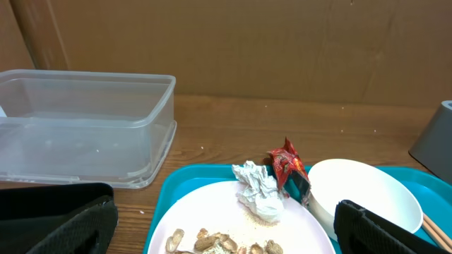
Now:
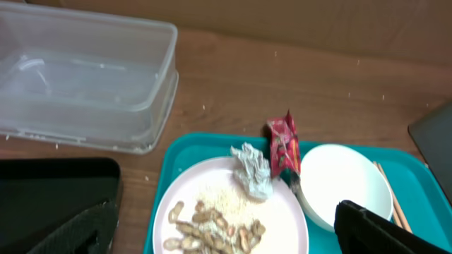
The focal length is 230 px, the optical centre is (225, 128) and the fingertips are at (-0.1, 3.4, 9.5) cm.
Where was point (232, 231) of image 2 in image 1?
[243, 252]
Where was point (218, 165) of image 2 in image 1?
[220, 189]
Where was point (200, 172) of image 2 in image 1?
[200, 197]
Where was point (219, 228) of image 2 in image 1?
[227, 252]
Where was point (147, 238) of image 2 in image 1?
out of view
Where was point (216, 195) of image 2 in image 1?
[220, 219]
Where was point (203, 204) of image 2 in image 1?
[206, 231]
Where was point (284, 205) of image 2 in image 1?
[299, 222]
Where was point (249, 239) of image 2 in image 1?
out of view
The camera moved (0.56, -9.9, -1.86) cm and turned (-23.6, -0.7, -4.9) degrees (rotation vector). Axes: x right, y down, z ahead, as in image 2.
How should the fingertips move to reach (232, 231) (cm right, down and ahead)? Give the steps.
Same point in image 1: (243, 252)
Lens distortion: small
Without the rotation = (243, 252) rotated by (23.6, 0.7, 4.9) degrees = (238, 148)
Disparity in y = 148 - 231 = -83 px
Pixels from centre = 148 - 128 = 20 px
Depth = (focal length * move down - pixels from centre * move ahead) / disparity = (230 * (-9.9) - 20 * (-1.86)) / (-83) = (-2277 - (-37.2)) / (-83) = -2239.8 / (-83) = 27.0 cm
Right of the camera: about 0.9 cm
Down from the camera: about 12.3 cm
Offset = (right, down, depth) - fingertips = (0.9, 12.3, 27.0) - (-0.1, 3.4, 9.5) = (1.0, 8.9, 17.5) cm
Between the fingers? no
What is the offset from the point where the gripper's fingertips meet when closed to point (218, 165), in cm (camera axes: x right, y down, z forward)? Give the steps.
Same point in image 1: (220, 189)
Lens distortion: small
Without the rotation = (220, 189) rotated by (23.6, 0.7, 4.9) degrees = (222, 92)
Disparity in y = 92 - 165 = -73 px
Pixels from centre = 92 - 128 = -36 px
Depth = (focal length * move down - pixels from centre * move ahead) / disparity = (230 * (-9.9) - (-36) * (-1.86)) / (-73) = (-2277 - 66.96) / (-73) = -2343.96 / (-73) = 32.1 cm
Right of the camera = (x - centre x) * depth / focal length = (218 - 225) * 32.1 / 230 = -1.0 cm
Down from the camera = (y - centre y) * depth / focal length = (165 - 128) * 32.1 / 230 = 5.2 cm
Offset = (right, down, depth) - fingertips = (-1.0, 5.2, 32.1) - (-0.1, 3.4, 9.5) = (-0.9, 1.8, 22.6) cm
Between the fingers? no
